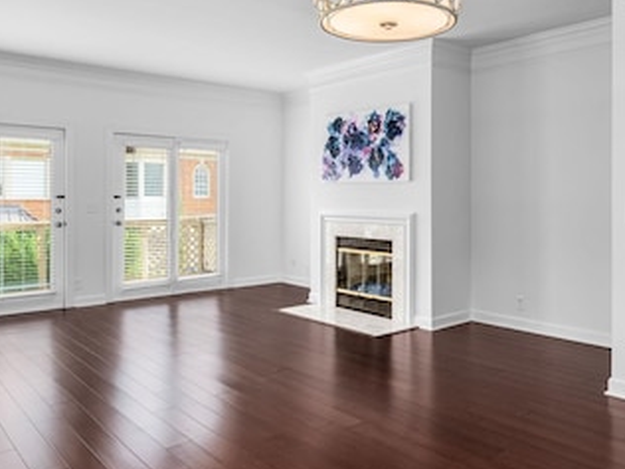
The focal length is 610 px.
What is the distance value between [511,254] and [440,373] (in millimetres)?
1941

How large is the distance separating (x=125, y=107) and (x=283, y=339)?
12.2 ft

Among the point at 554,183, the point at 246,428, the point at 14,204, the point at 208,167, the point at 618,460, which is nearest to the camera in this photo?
the point at 618,460

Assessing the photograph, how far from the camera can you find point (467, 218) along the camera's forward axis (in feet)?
20.1

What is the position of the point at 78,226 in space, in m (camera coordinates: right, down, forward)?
(-2.62, -0.07, 7.15)

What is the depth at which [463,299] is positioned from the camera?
610 centimetres

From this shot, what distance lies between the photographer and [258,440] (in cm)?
316

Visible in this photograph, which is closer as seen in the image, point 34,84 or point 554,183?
point 554,183

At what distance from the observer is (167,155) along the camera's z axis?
7.87 meters

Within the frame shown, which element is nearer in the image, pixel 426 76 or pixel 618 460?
pixel 618 460

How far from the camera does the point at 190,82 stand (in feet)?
26.1

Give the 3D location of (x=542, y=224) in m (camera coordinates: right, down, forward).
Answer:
(2.14, -0.09, 5.52)

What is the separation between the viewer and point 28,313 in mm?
6716

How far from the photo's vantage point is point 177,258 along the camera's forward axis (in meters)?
7.95

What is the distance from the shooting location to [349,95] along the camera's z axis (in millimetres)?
6690

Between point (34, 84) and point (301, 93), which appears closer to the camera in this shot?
point (34, 84)

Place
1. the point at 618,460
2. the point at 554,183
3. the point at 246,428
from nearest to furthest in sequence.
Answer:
the point at 618,460
the point at 246,428
the point at 554,183

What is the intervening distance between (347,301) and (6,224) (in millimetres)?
3664

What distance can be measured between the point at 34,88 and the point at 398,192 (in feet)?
13.2

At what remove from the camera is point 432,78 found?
18.9 feet

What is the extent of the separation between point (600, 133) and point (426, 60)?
172cm

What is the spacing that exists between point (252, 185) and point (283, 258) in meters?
1.17

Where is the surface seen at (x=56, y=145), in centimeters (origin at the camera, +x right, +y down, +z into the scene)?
(-279, -96, 703)
